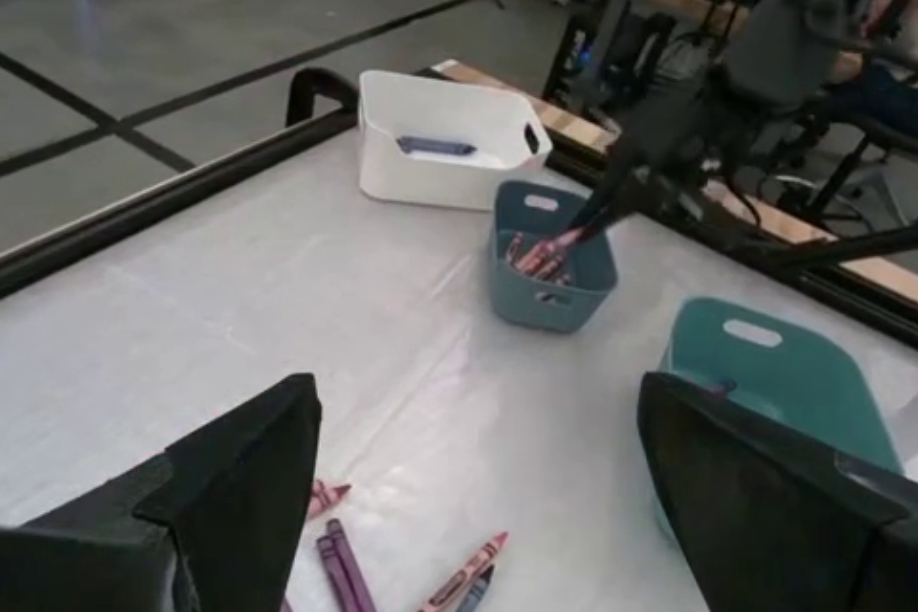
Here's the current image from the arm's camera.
[request] The blue-grey crayon at (475, 603): nearer than 15 cm to the end effector's fingertips? Write 1 for yes and 0 for no.
[reply] 0
